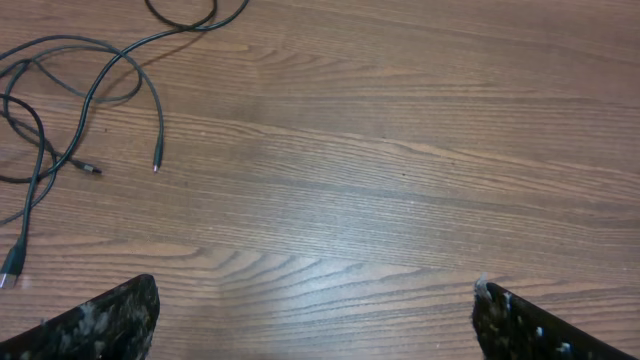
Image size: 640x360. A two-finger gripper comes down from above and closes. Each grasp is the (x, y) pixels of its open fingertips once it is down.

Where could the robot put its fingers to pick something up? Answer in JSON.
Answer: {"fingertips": [[72, 108], [115, 110]]}

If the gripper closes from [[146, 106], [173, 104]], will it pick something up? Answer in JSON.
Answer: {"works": true}

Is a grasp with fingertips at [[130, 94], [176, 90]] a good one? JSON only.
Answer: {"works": true}

